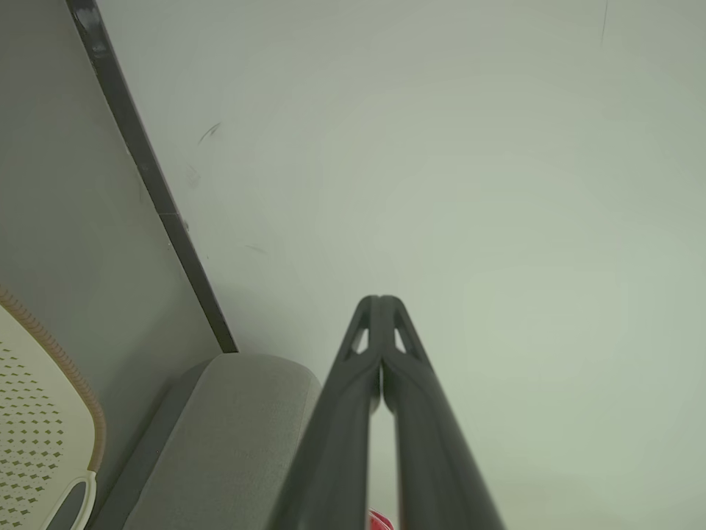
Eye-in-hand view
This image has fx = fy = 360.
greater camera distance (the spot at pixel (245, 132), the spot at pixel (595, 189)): The spot at pixel (245, 132)
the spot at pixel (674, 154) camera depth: 53.6 cm
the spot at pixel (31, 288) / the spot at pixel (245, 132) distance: 44.6 cm
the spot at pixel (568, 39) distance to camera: 49.5 cm
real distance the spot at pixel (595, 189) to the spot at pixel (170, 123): 80.8 cm
